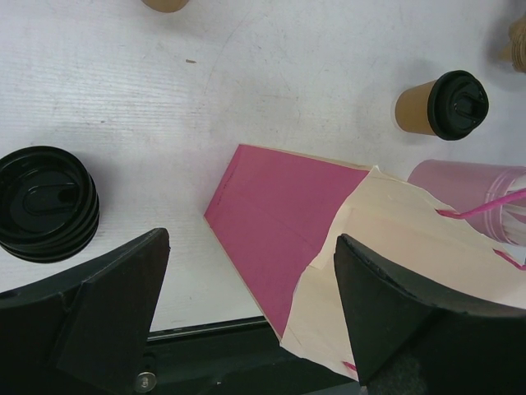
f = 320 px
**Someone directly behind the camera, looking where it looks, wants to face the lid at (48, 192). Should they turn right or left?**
left

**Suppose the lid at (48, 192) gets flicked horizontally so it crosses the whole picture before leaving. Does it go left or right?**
right

